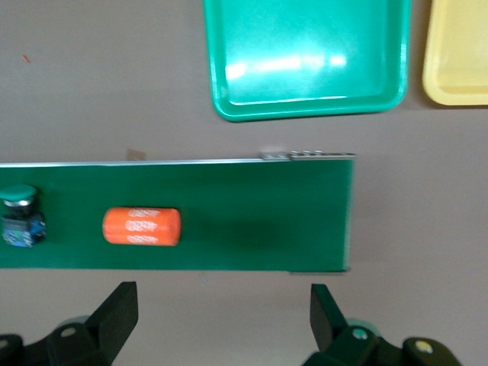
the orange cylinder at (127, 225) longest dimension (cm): 9.3
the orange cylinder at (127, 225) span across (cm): 4.5
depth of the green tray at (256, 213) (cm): 37.8
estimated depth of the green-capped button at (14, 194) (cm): 36.7
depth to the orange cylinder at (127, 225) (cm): 35.2
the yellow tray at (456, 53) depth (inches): 14.9
